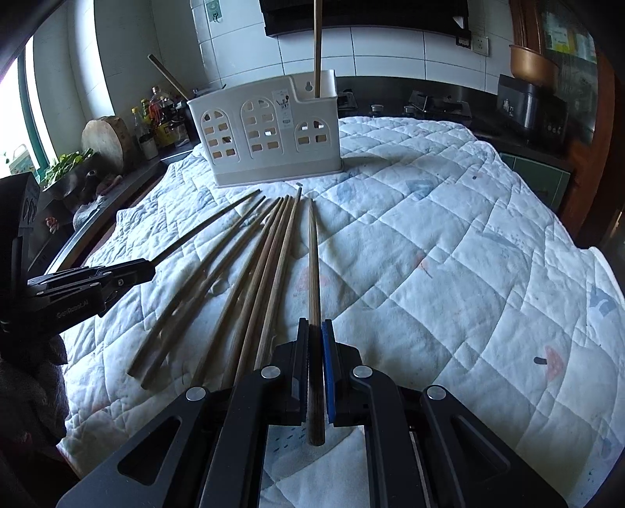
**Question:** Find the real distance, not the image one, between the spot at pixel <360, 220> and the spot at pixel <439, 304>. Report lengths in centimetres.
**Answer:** approximately 11.4 cm

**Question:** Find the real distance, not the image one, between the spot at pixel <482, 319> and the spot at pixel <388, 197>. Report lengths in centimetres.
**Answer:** approximately 16.6 cm

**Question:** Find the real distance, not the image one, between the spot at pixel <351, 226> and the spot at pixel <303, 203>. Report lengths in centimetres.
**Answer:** approximately 6.8 cm

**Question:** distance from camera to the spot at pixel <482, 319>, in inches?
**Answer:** approximately 5.5 in

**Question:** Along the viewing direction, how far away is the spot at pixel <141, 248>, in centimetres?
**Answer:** approximately 26.0 cm

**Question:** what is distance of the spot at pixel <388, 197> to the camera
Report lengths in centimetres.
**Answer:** approximately 25.3 cm

